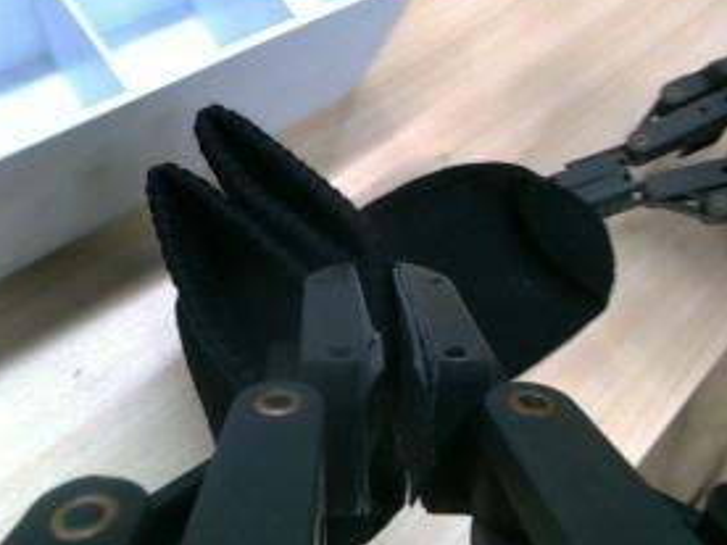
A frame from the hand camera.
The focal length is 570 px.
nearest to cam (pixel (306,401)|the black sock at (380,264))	pixel (306,401)
